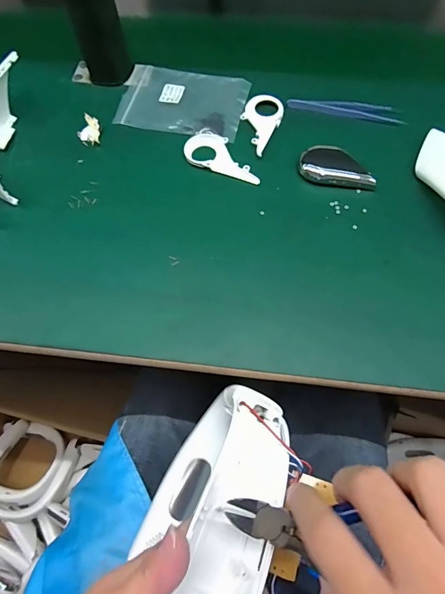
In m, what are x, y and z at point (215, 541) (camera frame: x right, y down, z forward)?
(-0.004, 0.149, 0.232)

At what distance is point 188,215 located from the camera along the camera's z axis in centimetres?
39.9

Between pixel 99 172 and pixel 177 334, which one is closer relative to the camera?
pixel 177 334

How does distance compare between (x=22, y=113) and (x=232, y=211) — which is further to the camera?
(x=22, y=113)

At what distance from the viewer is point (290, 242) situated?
1.284 ft

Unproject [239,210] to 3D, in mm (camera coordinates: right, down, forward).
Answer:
(18, -91, 400)

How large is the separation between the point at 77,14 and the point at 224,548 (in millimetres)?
533

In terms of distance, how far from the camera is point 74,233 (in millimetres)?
397

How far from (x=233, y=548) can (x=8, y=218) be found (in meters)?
0.377

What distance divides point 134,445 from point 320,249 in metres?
0.314

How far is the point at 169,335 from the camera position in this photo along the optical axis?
0.381 m

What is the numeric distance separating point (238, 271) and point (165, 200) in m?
0.109

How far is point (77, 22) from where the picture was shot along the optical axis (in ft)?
1.415

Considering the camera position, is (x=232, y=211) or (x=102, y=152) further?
(x=102, y=152)

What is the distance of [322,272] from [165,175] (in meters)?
0.198

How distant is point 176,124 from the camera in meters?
0.447

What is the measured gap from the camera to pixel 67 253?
1.292ft

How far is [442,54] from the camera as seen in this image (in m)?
0.590

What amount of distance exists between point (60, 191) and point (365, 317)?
345 millimetres

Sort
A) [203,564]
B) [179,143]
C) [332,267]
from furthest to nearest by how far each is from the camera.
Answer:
[179,143] > [332,267] > [203,564]

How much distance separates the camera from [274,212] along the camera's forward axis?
1.299 ft

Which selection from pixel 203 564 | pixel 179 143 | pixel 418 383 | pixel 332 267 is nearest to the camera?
pixel 203 564

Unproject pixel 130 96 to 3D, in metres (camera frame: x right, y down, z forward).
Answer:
(-0.115, -0.249, 0.472)
